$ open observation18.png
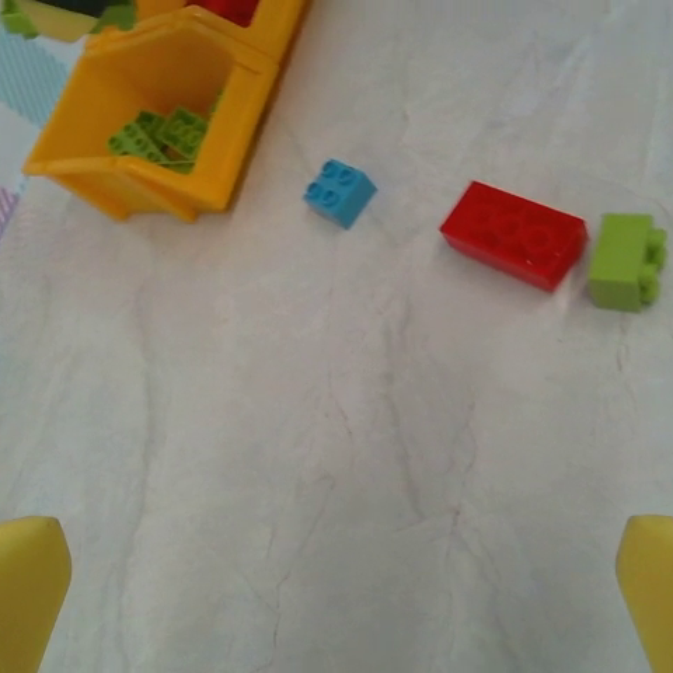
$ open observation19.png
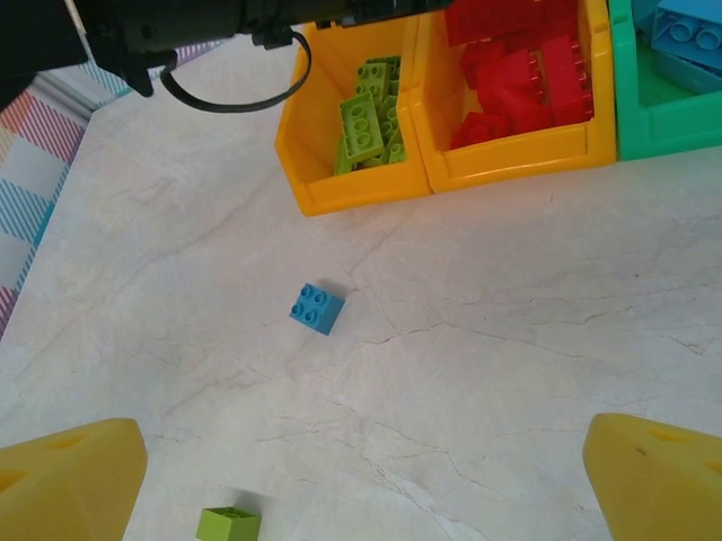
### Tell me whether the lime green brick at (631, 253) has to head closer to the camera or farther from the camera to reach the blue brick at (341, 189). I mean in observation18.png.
Farther.

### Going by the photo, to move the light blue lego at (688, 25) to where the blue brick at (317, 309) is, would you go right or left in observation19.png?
Left.

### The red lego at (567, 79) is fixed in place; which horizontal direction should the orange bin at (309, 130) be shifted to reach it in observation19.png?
Right.

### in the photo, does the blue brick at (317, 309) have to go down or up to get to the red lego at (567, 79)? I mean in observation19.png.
Up.

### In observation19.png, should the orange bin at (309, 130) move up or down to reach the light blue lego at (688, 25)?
Up.

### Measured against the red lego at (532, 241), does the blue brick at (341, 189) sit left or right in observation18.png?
Left.

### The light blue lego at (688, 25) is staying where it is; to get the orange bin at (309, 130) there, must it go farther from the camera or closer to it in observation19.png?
Closer.

